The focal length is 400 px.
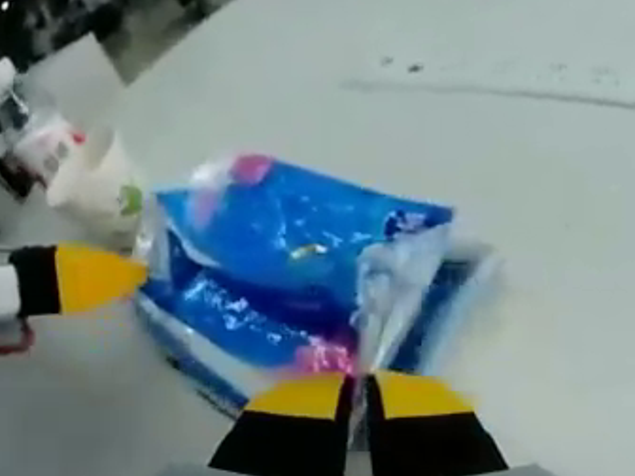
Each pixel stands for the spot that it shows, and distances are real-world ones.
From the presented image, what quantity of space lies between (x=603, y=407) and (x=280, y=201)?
169 millimetres

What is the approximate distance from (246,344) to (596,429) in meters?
0.15

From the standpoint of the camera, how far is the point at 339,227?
15.3 centimetres

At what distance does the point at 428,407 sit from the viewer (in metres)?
0.09

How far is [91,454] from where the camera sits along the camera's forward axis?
7.66 inches

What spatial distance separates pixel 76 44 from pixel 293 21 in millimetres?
1588

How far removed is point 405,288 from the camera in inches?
5.46

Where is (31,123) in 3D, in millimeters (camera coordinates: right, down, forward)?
(-225, -78, 243)

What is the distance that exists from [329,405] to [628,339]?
135 mm

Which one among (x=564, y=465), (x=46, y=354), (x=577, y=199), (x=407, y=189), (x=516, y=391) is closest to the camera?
(x=564, y=465)

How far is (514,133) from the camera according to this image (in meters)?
0.23

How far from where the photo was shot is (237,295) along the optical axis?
6.83 inches

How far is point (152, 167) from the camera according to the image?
372 mm

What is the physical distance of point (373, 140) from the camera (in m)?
0.27

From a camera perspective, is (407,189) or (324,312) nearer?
(324,312)

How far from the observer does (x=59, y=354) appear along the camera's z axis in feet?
0.85

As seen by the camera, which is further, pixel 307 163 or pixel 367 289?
pixel 307 163

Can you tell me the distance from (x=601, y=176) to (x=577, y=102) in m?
0.07

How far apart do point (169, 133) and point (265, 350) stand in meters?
0.32

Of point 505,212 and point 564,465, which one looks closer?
point 564,465

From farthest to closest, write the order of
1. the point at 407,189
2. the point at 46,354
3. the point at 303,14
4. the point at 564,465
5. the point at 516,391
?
the point at 303,14, the point at 46,354, the point at 407,189, the point at 516,391, the point at 564,465

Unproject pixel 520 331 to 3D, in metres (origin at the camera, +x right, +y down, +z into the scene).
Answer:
(0.089, 0.044, 0.159)

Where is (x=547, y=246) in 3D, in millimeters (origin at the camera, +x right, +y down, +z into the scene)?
(113, 7, 176)
